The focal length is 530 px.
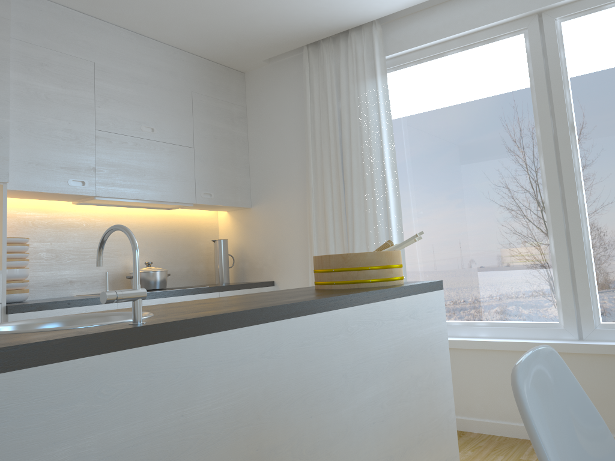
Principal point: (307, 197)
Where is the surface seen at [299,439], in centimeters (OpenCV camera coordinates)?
(-2, 64, 139)

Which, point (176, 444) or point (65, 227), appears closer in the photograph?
point (176, 444)

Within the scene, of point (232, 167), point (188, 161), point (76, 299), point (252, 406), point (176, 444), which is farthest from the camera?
point (232, 167)

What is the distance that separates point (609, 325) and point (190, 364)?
2584 mm

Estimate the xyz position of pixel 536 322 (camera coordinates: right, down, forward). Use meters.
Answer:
(1.33, 0.73, 3.10)

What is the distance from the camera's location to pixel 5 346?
0.85 m

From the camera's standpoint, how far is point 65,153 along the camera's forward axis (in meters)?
3.11

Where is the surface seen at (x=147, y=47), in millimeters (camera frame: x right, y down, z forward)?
(-1113, -1043, 3698)

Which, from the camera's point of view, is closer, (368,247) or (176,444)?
(176,444)

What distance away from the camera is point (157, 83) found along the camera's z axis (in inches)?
147

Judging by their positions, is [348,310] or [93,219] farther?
[93,219]

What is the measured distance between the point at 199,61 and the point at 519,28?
229 cm

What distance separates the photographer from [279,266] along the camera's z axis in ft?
13.6

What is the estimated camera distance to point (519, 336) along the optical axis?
123 inches

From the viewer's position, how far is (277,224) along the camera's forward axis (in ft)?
13.7

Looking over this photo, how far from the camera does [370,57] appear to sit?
3.75 m

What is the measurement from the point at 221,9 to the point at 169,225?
5.55 ft

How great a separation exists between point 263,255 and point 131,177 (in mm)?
1267

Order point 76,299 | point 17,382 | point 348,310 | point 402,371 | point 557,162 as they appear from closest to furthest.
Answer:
point 17,382 → point 348,310 → point 402,371 → point 76,299 → point 557,162

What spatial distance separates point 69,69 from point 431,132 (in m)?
2.32

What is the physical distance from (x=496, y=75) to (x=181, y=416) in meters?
2.94

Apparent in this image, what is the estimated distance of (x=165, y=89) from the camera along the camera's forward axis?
12.4 feet

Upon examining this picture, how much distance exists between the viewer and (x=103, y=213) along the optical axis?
145 inches
